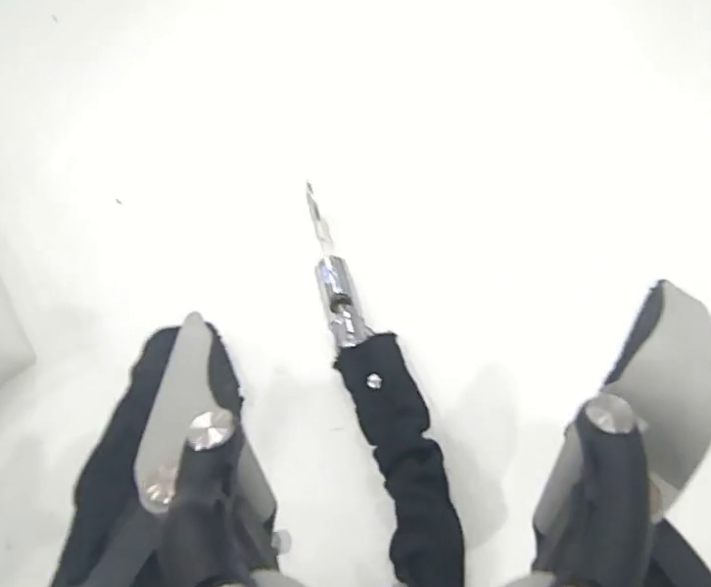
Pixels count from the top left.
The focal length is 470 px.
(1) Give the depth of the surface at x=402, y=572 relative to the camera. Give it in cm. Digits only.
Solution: 18.5
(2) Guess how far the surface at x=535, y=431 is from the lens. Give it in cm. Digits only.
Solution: 20.8
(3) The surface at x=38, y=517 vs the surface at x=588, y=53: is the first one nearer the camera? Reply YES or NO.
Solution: YES
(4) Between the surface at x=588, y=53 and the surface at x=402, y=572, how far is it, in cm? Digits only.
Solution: 32.0
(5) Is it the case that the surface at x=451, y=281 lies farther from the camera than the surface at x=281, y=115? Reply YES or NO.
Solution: NO
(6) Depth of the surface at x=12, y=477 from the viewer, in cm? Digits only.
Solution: 24.9
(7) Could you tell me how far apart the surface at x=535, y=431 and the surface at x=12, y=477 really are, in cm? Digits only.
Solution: 26.5
